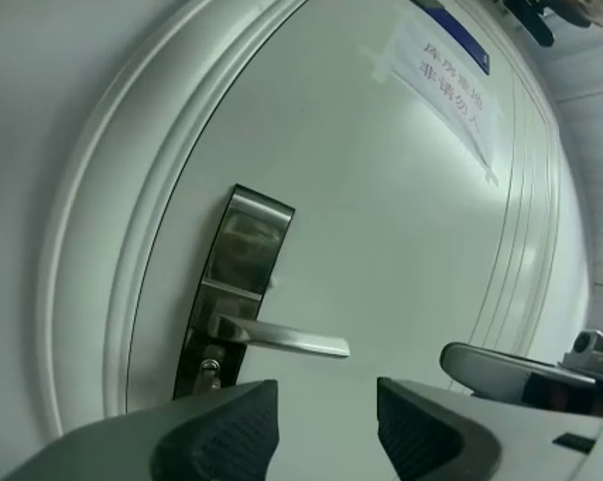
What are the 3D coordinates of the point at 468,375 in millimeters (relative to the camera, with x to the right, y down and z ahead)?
(111, 87, 98)

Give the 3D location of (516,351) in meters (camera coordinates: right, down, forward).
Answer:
(0.686, 0.330, 0.422)

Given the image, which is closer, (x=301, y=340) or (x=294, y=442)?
(x=301, y=340)

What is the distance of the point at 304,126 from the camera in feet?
0.816

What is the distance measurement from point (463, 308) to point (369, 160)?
328 mm

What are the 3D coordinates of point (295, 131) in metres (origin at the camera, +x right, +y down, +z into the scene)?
(-0.008, -0.128, 0.246)

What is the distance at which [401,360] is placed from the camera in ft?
0.927

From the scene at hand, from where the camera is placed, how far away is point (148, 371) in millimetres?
187

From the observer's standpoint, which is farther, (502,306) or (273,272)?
(502,306)

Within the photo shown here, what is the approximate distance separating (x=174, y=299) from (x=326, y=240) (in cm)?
18.1

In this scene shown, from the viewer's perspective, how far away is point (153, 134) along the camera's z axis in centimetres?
19.3

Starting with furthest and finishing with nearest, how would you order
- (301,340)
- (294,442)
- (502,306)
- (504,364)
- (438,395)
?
(502,306) > (294,442) > (301,340) > (504,364) > (438,395)

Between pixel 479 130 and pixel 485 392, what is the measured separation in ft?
1.636

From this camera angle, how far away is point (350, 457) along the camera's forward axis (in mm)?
254

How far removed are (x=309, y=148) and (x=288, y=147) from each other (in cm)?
2.5

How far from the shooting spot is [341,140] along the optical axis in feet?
0.857

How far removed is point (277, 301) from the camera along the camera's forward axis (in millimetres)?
234

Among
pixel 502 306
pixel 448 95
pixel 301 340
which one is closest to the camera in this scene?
pixel 301 340

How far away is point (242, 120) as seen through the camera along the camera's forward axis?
230 mm

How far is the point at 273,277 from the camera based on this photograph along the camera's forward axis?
23.3 cm

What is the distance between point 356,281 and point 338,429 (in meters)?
0.242

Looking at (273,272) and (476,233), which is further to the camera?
(476,233)

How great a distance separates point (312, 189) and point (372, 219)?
3.40 inches
